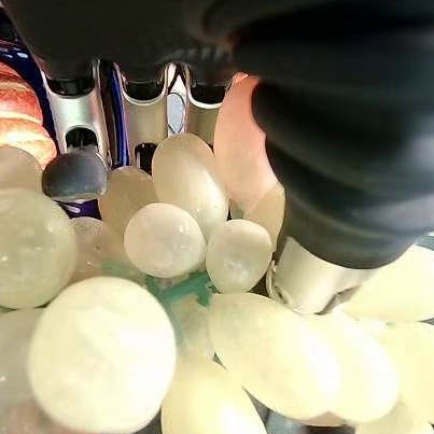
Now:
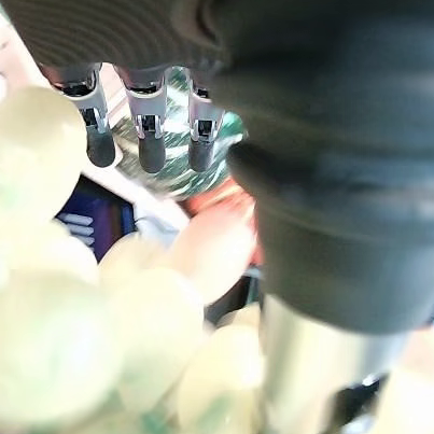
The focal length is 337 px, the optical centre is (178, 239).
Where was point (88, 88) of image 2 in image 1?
on the gripper
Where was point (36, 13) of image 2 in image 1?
on the gripper
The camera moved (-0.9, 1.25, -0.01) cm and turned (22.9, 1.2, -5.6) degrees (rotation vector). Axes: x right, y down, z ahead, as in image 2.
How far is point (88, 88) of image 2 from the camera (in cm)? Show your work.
In image 1: it moves with the camera, so can't triangulate
Depth by eye ≈ 11.5 cm
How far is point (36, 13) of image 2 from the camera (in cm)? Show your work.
In image 1: it moves with the camera, so can't triangulate
Depth by eye ≈ 6.7 cm
